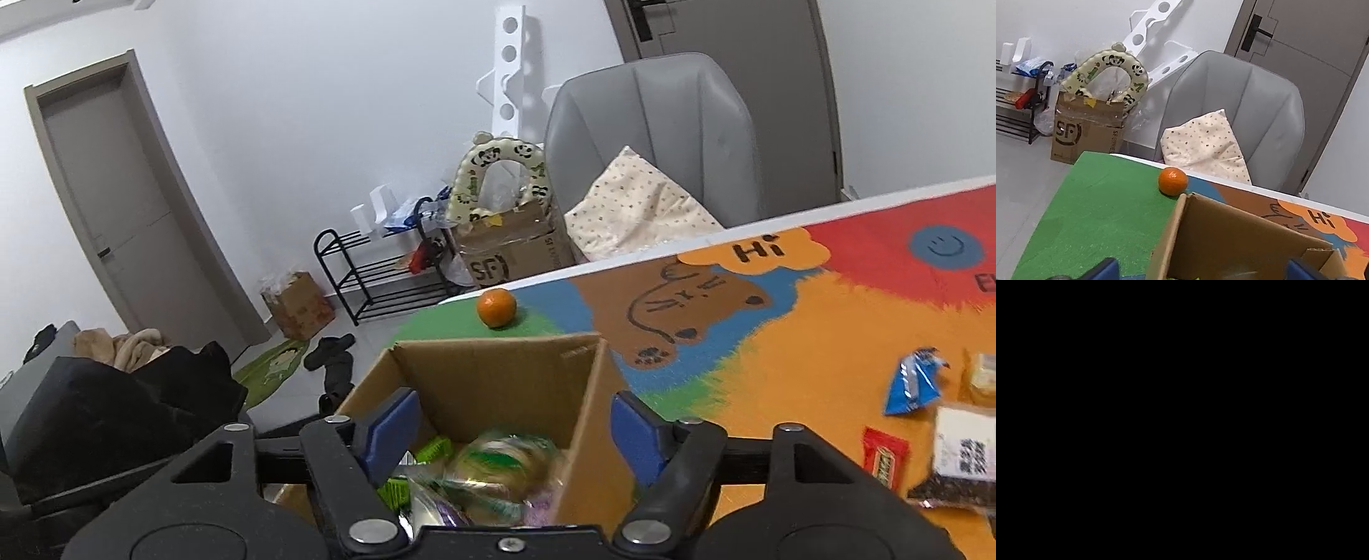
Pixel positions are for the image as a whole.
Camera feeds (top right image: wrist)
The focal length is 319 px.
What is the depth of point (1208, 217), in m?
0.273
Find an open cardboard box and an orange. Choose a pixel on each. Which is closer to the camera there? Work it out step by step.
Open cardboard box: pixel (1229, 230), depth: about 27.7 cm
Orange: pixel (1172, 181), depth: about 44.1 cm
Compare the depths: 27.7 < 44.1
Closer to the camera: open cardboard box
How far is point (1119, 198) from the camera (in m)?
0.407
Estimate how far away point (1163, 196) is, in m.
0.445
